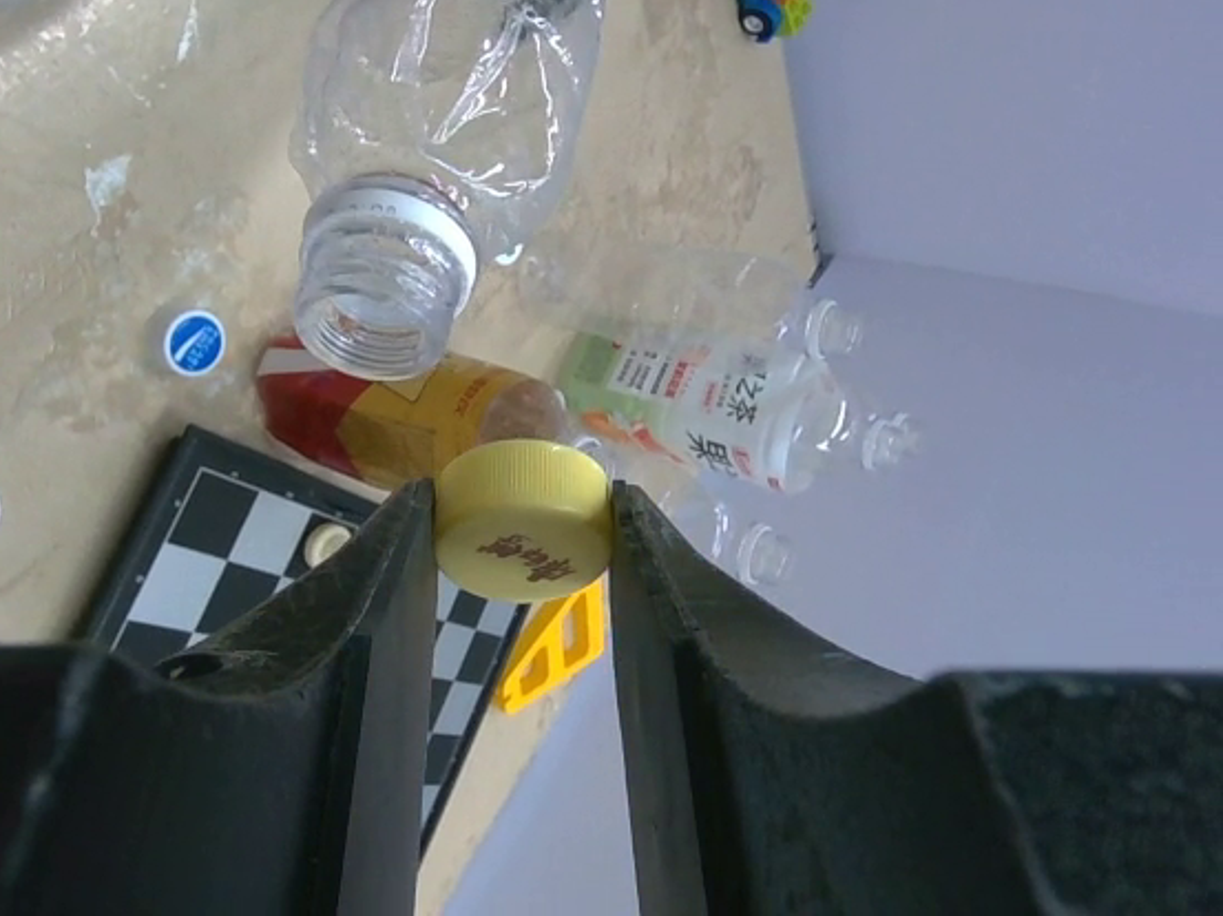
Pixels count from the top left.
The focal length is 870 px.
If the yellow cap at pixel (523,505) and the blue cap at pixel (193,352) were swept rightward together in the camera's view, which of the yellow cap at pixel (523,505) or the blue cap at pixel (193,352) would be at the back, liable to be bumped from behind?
The blue cap

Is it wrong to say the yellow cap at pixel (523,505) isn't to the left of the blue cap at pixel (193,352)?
No

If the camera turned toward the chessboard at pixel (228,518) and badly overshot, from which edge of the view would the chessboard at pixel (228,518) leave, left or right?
Right

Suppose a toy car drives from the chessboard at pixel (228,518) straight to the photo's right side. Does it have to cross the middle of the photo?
Yes

